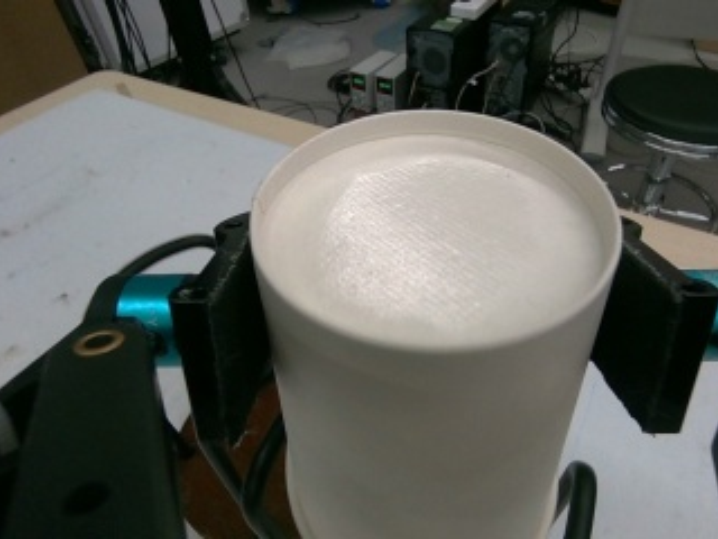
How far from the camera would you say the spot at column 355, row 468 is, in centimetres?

8.6 cm or so.

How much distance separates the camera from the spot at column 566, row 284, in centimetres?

Around 7.4 cm.

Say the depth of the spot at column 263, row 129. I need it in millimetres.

565 mm.

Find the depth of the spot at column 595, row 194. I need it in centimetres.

Maybe 8.5 cm.

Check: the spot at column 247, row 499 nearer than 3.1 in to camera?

no

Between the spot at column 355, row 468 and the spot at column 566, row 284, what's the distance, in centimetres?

Estimated: 4.8 cm.

